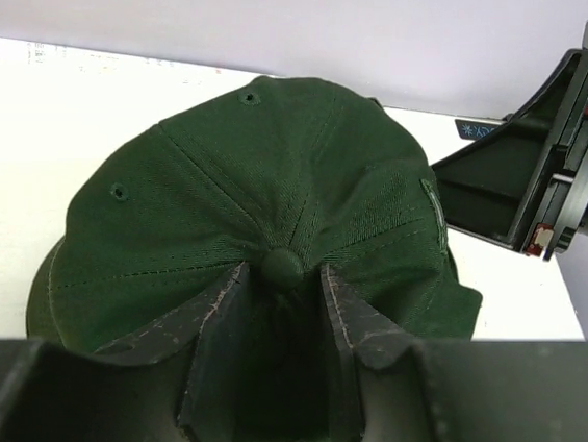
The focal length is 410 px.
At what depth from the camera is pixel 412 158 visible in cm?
17.2

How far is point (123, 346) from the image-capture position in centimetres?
7.7

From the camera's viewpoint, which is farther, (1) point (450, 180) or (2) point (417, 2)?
(2) point (417, 2)

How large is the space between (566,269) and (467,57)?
0.33 meters

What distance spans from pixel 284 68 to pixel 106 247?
413 mm

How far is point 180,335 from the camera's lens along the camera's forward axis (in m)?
0.08

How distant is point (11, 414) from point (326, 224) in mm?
117

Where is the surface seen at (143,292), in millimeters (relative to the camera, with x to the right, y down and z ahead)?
(-50, 24, 136)

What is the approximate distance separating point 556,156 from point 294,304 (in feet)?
0.51

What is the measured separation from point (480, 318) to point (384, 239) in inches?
15.48

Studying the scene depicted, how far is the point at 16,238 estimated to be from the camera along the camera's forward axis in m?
0.33

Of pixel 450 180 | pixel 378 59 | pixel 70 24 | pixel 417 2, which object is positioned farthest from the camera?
pixel 378 59

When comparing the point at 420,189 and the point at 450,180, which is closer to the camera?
the point at 420,189

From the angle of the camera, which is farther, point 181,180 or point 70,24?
point 70,24

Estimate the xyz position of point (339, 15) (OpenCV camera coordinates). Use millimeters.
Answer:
(49, -217, 433)

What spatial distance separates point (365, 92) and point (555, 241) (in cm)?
40.0

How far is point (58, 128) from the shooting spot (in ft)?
1.23

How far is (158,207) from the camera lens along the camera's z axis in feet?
0.47

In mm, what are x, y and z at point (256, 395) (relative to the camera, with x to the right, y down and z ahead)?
(-13, 59, 138)

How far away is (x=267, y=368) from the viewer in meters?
0.14

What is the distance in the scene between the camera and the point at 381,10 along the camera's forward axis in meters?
0.43

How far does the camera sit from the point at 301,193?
14.7 cm

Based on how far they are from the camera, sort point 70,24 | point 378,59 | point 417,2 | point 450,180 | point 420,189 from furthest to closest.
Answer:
point 378,59
point 417,2
point 70,24
point 450,180
point 420,189
